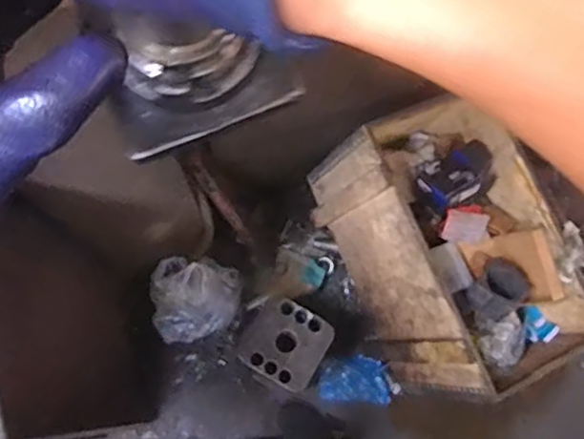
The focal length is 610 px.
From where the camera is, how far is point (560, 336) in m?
1.183

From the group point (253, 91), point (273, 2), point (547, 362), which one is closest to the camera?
point (273, 2)

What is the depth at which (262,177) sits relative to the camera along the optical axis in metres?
1.401

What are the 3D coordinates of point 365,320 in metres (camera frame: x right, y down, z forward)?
(0.168, 0.232, 1.415)

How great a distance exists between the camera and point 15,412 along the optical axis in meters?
1.299

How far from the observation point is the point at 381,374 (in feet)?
4.598

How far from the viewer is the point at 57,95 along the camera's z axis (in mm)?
244

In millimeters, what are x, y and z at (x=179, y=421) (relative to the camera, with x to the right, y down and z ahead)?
(-256, 460, 1399)

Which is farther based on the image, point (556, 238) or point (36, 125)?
point (556, 238)

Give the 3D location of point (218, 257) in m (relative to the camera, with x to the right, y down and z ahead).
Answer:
(-0.173, 0.088, 1.433)

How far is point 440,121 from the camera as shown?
1.289 meters

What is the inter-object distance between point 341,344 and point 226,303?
0.280 metres

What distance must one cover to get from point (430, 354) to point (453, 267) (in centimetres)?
16.6

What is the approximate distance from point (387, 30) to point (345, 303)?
4.131 feet

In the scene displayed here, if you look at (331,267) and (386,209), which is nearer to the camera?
(386,209)

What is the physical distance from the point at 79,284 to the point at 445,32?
1.246m

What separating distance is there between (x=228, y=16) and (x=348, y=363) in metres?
1.275

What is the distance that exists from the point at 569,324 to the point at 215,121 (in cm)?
104.4

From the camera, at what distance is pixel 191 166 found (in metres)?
1.030

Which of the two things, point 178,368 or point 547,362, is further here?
point 178,368

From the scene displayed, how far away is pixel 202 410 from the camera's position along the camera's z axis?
1405 mm

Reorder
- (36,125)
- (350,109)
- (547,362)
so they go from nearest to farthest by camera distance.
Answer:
(36,125) < (547,362) < (350,109)

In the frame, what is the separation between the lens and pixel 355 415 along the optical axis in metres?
1.387
